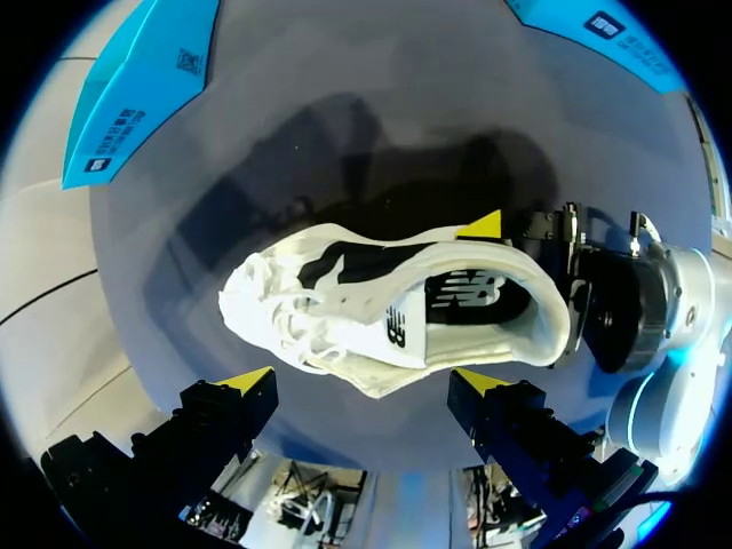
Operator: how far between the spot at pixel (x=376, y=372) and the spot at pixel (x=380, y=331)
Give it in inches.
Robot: 1.0 inches.
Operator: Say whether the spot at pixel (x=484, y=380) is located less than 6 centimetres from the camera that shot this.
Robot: No.
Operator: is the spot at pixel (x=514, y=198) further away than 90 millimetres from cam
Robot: Yes.
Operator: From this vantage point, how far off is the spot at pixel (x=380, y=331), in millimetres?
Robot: 134 millimetres.
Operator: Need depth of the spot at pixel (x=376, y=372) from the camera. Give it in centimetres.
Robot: 13.6 centimetres.
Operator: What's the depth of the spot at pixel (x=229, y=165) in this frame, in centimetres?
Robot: 21.8 centimetres.
